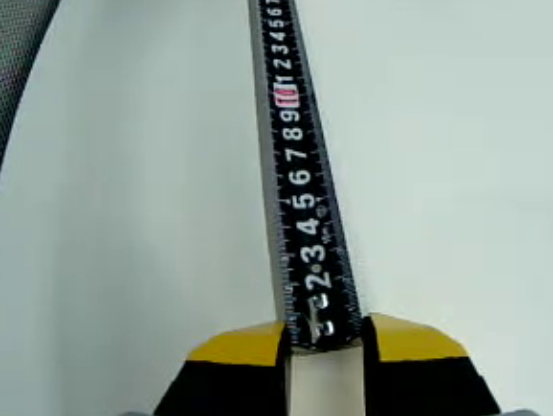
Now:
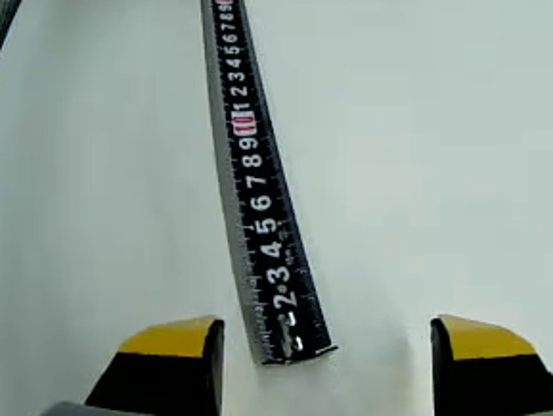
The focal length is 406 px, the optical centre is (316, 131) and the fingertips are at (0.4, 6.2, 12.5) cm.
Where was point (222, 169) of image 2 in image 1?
[263, 140]
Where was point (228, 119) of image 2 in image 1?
[271, 90]
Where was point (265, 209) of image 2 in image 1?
[303, 184]
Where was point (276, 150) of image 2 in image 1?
[319, 125]
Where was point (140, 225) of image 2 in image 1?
[177, 198]
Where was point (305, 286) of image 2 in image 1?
[340, 267]
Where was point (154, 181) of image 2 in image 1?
[193, 153]
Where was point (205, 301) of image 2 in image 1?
[238, 280]
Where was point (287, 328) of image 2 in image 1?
[316, 310]
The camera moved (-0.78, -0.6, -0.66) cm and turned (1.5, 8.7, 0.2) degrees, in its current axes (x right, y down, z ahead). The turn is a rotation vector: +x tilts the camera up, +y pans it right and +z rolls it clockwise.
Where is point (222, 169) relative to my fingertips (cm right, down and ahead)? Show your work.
Match in image 1: (263, 140)
Lens distortion: too large to triangulate
Depth by eye ≈ 17.2 cm
Right of the camera = (x − centre x) × depth / focal length = (222 − 316) × 17.2 / 406 = -4.0 cm
Down from the camera = (y − centre y) × depth / focal length = (169 − 131) × 17.2 / 406 = 1.6 cm
From the fingertips = (right, down, depth) − fingertips = (-4.0, 1.6, 17.2) − (0.4, 6.2, 12.5) = (-4.4, -4.6, 4.7) cm
If I closed now, would that point be between the fingertips? no
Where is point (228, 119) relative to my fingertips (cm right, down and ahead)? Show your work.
Match in image 1: (271, 90)
Lens distortion: small
Corrected for the turn = (271, 90) rotated by (-1.5, -8.7, -0.2) degrees = (207, 100)
Shift in x = 207 − 228 = -21 px
Pixels from centre = 207 − 316 = -109 px
Depth = (focal length × move right − pixels from centre × move ahead) / shift = (406 × (-0.78) − (-109) × (-0.66)) / (-21) = (-316.68 − 71.94) / (-21) = -388.62 / (-21) = 18.5 cm
Right of the camera = (x − centre x) × depth / focal length = (228 − 316) × 18.5 / 406 = -4.0 cm
Down from the camera = (y − centre y) × depth / focal length = (119 − 131) × 18.5 / 406 = -0.5 cm
From the fingertips = (right, down, depth) − fingertips = (-4.0, -0.5, 18.5) − (0.4, 6.2, 12.5) = (-4.4, -6.7, 6.0) cm
If I closed now, would that point be between the fingertips? no
